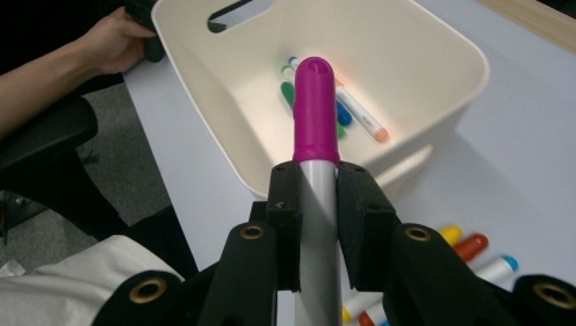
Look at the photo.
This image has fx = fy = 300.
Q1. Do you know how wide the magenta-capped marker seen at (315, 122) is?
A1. Approx. 1.8 cm.

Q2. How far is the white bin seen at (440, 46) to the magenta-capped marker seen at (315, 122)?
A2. Approx. 16.3 cm.

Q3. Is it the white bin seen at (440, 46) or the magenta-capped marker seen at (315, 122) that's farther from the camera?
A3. The white bin.

